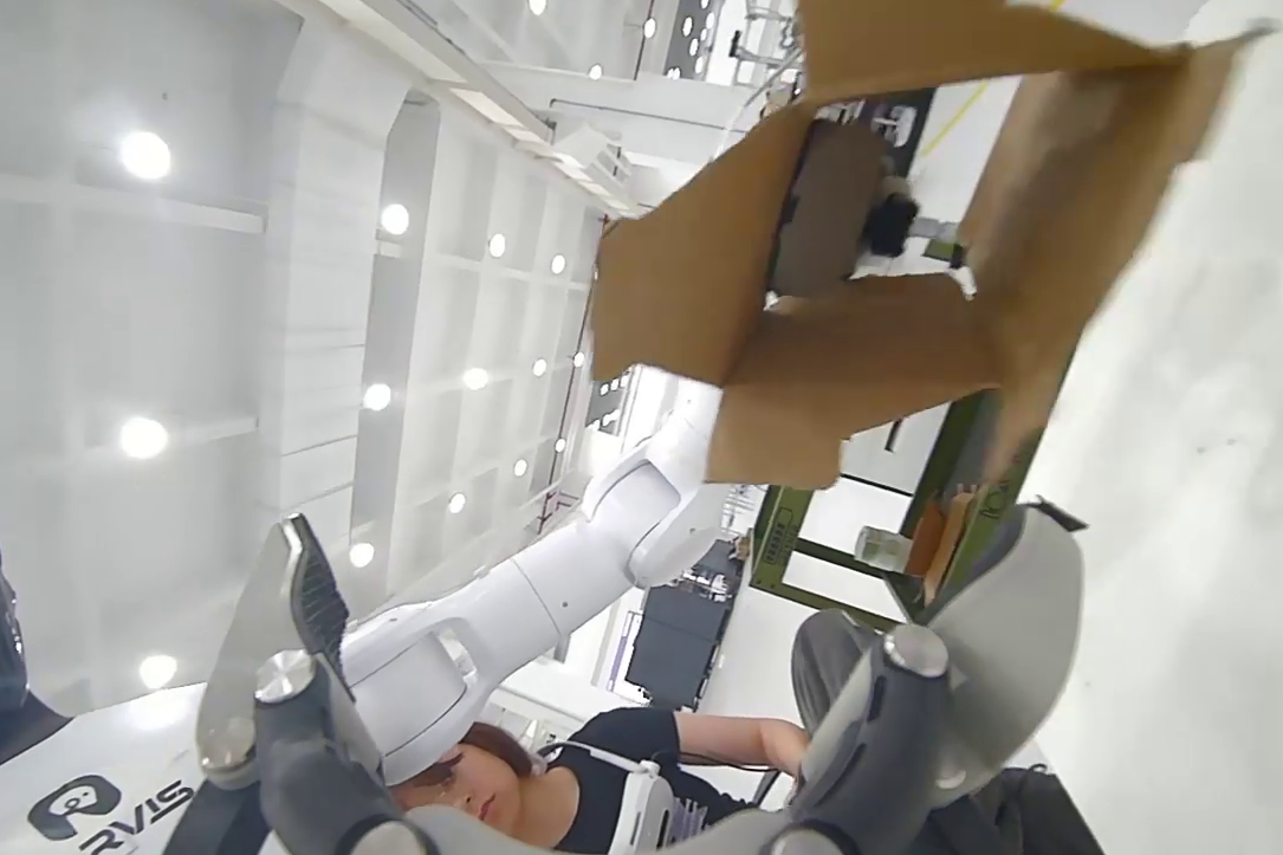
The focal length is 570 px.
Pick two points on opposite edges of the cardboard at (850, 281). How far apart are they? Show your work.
Real size ≈ 11.4 cm
Endpoints: (738, 481), (1007, 5)
Size in the image = sqrt((1007 - 738)^2 + (481 - 5)^2) = 547 px
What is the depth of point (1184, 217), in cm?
37.0
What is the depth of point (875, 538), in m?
1.072
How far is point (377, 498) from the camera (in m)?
4.760
